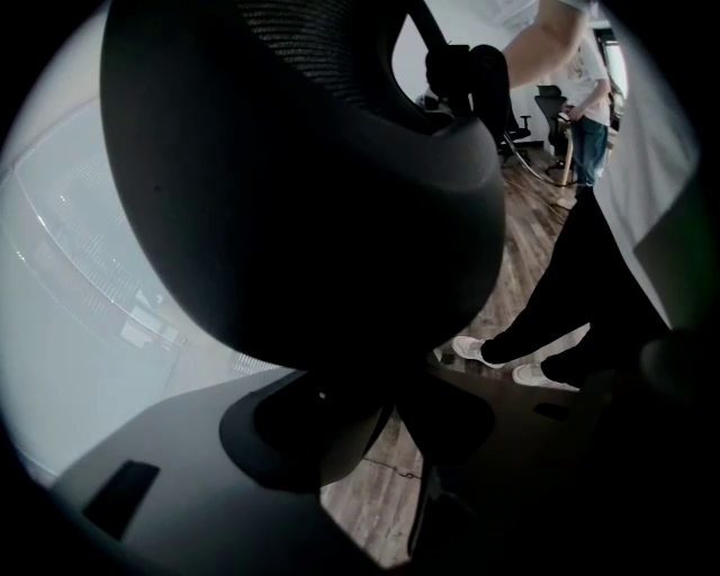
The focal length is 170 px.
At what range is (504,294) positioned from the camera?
36.51 inches

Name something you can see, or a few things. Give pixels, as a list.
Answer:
- mesh backrest [334, 47]
